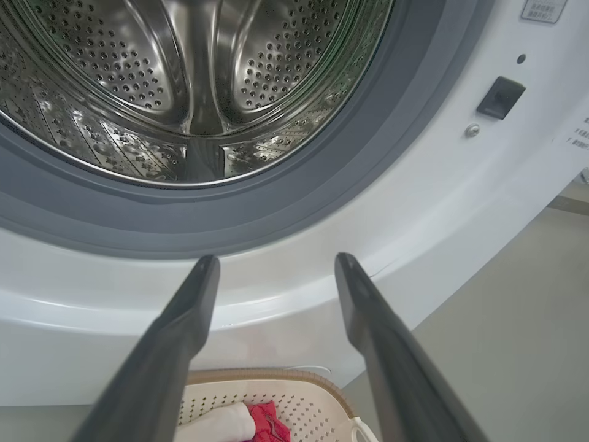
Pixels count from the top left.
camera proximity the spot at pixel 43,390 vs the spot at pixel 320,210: The spot at pixel 320,210.
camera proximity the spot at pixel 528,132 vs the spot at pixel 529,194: The spot at pixel 528,132.
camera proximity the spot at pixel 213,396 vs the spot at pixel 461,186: The spot at pixel 461,186.
